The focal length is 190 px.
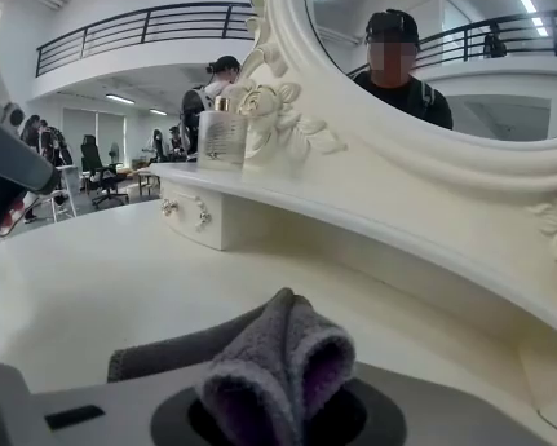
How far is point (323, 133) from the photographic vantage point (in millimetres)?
245

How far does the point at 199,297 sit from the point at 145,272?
0.074 metres

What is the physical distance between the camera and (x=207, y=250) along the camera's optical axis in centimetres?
23.5

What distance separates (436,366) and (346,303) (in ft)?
0.329

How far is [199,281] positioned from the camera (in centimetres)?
17.8

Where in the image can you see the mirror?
(452, 21)

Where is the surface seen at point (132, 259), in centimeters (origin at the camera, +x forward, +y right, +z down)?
(19.3, -16.9, 3.6)

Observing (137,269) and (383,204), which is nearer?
(137,269)

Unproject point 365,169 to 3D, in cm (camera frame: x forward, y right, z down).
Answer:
(22.3, 10.2, -6.6)

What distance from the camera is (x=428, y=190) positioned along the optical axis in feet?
0.596

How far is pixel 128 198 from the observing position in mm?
2963

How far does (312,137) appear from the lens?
0.254 meters

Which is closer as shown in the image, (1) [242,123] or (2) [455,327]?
(2) [455,327]

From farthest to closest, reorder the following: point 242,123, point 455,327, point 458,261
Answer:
point 242,123 → point 455,327 → point 458,261

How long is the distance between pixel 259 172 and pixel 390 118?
7.66 inches

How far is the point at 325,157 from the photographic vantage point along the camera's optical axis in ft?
0.821

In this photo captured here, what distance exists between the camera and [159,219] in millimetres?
315

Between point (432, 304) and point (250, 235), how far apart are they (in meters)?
0.251
